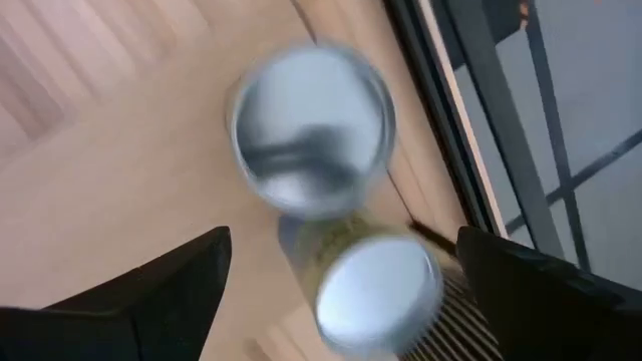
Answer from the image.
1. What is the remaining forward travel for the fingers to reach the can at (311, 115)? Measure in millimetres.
approx. 54 mm
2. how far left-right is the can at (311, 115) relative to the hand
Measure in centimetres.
left by 1.4 cm
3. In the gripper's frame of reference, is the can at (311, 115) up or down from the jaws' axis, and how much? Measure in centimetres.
up by 3.2 cm
